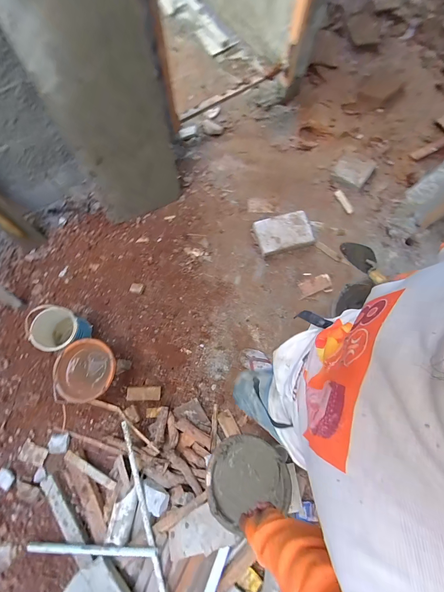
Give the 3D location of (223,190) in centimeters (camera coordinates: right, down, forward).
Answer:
(1.1, -67.4, 165.0)

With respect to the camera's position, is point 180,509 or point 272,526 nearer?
point 272,526

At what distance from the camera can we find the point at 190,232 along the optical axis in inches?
61.05

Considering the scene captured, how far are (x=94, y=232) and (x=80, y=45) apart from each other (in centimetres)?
82.2

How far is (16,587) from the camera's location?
3.539 ft

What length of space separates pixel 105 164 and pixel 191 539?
170.1 cm

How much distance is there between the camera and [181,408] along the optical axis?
1244 millimetres

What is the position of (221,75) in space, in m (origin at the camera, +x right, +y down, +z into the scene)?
(-0.001, -1.647, 1.919)

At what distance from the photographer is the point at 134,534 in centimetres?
104.3

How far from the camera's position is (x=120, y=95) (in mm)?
1139

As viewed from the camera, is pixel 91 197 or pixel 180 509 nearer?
pixel 180 509

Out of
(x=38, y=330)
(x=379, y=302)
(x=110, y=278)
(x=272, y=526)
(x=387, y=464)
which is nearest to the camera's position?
(x=387, y=464)

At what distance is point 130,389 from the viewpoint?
121.6cm

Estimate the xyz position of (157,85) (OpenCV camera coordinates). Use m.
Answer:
(-0.332, -1.076, 1.317)

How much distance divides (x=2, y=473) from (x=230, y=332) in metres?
1.224

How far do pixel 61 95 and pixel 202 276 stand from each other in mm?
967

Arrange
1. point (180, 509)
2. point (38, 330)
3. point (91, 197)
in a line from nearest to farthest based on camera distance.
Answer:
point (180, 509) → point (38, 330) → point (91, 197)

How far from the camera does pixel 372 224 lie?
1.636 meters

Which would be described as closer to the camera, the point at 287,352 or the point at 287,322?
the point at 287,352

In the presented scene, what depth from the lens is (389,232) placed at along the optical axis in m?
1.597

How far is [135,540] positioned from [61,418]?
0.608 m

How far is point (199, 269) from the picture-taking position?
57.58 inches

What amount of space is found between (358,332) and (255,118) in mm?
2092
